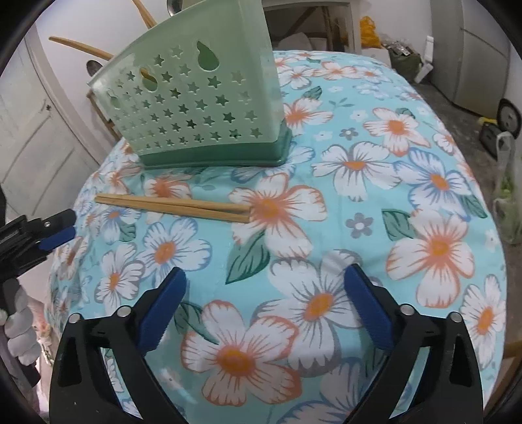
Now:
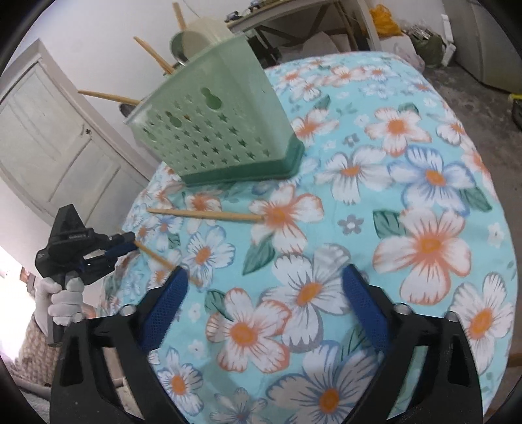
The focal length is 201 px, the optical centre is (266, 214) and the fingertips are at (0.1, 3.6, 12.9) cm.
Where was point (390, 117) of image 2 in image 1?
[389, 117]
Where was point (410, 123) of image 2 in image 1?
[409, 126]
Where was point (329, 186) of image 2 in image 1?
[331, 179]
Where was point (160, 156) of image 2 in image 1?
[120, 129]
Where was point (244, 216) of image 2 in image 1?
[223, 206]
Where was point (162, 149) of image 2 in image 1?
[124, 120]
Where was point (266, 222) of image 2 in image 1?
[253, 215]
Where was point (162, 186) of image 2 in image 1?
[117, 168]
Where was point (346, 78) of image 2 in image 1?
[338, 74]
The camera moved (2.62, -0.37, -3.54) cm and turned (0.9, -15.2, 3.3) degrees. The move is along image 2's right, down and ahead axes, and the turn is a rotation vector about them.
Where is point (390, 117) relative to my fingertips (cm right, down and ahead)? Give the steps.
Same point in image 1: (389, 117)
Lens distortion: noticeable, but triangulation still works here
With the camera's turn undone = (389, 117) rotated by (-0.9, 15.2, -3.3) degrees = (469, 88)
Parallax in x = 469 - 390 = 79 px
Pixels from centre = 469 - 266 = 203 px
Depth = (focal length * move right - pixels from centre * move ahead) / parallax = (201 * 2.62 - 203 * (-3.54)) / 79 = (526.62 - (-718.62)) / 79 = 1245.24 / 79 = 15.8 cm
Right of the camera ~ 12.6 cm
Down from the camera ~ -9.9 cm
Offset = (right, down, depth) - fingertips = (12.6, -9.9, 15.8) - (0.1, 3.6, 12.9) = (12.5, -13.5, 2.9) cm
Between the fingers? no
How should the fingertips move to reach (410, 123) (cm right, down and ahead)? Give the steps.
Same point in image 1: (409, 126)
Lens distortion: too large to triangulate
Estimated depth ~ 13.7 cm
Right of the camera ~ 13.4 cm
Down from the camera ~ -8.5 cm
Offset = (right, down, depth) - fingertips = (13.4, -8.5, 13.7) - (0.1, 3.6, 12.9) = (13.3, -12.1, 0.8) cm
Between the fingers? no
